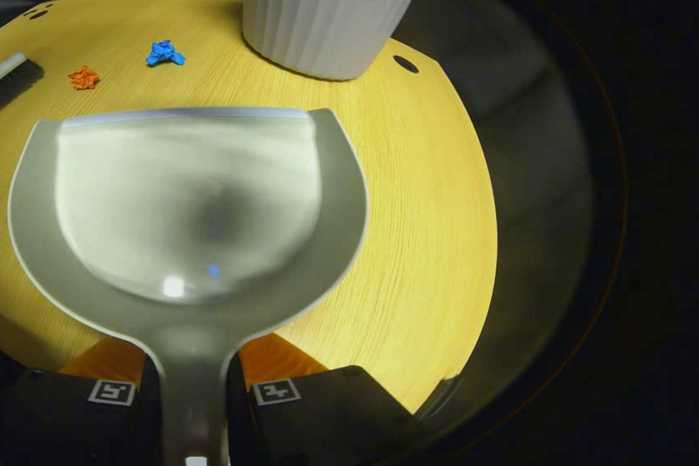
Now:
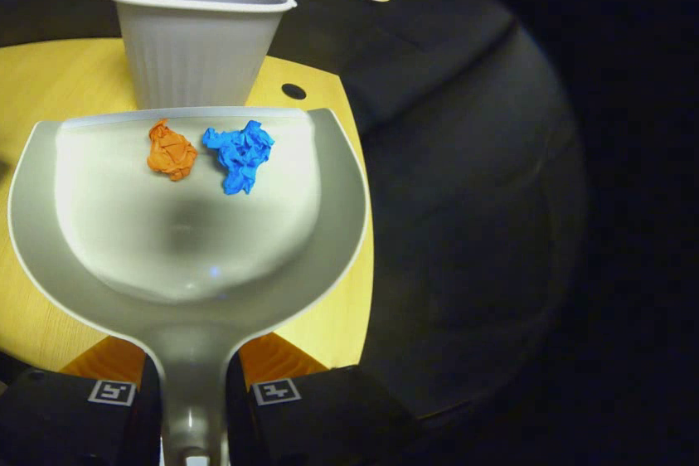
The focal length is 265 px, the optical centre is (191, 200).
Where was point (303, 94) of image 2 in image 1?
[415, 69]
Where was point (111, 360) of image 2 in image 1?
on the gripper
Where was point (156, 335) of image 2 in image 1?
on the gripper
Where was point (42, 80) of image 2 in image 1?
[116, 18]
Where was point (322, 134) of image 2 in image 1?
moved
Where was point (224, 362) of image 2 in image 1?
on the gripper
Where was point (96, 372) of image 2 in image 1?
on the gripper
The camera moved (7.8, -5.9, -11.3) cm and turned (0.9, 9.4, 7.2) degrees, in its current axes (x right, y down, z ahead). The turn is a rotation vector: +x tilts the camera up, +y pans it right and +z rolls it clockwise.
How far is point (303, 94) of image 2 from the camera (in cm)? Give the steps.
Match in image 1: (415, 69)
Lens distortion: too large to triangulate
Estimated depth ≈ 45.1 cm
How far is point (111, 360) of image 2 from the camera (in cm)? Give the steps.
Match in image 1: it moves with the camera, so can't triangulate
Estimated depth ≈ 9.0 cm
